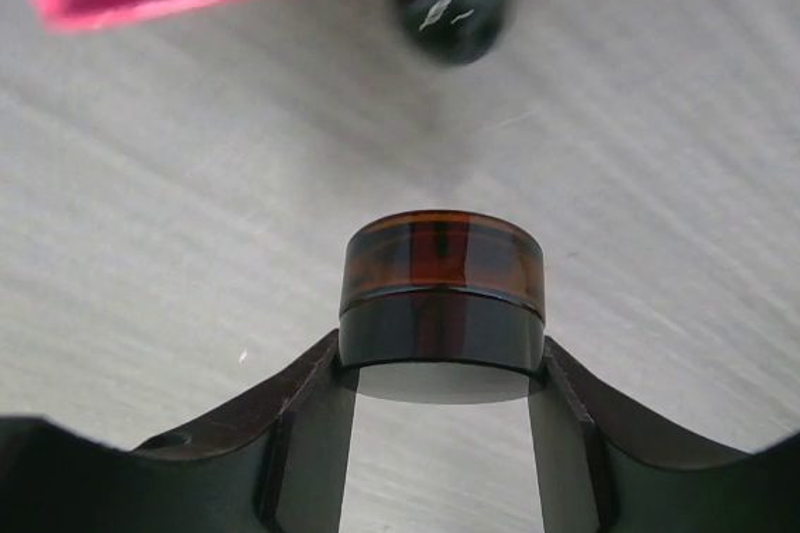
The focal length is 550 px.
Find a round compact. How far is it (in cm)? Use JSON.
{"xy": [440, 291], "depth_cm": 11.3}
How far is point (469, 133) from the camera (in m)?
0.179
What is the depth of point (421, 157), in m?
0.180
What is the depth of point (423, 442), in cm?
25.3
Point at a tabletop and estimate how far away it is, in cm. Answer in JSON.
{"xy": [734, 137], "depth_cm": 19.3}
